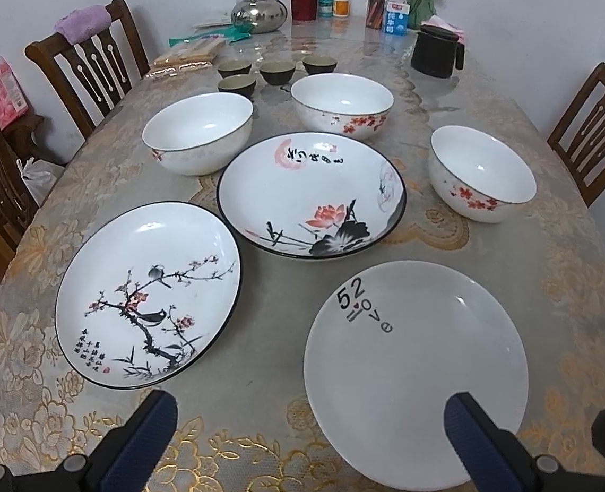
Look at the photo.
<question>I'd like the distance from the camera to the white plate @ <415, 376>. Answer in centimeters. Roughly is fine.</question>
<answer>22 centimeters</answer>
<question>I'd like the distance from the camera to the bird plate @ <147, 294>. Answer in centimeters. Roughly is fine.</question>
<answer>26 centimeters</answer>
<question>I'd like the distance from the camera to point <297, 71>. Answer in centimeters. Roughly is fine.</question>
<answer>56 centimeters</answer>
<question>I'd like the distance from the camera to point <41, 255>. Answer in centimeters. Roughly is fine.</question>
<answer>30 centimeters</answer>
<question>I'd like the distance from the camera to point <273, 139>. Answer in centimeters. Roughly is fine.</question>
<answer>35 centimeters</answer>
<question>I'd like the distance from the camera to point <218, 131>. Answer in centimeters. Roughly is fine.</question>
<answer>38 centimeters</answer>
